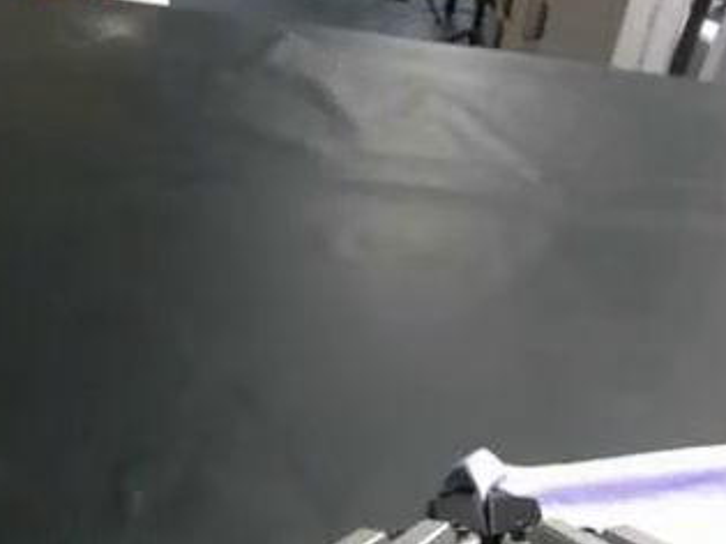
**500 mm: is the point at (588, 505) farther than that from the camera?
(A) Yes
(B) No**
B

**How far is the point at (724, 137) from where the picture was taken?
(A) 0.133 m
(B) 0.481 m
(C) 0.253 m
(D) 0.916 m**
B

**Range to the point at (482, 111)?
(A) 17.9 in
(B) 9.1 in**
A

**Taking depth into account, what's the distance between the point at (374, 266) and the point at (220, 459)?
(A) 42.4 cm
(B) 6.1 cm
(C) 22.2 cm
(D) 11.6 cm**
D

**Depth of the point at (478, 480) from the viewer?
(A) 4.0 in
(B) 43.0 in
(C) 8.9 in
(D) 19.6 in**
C

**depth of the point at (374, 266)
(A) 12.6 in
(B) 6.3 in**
A

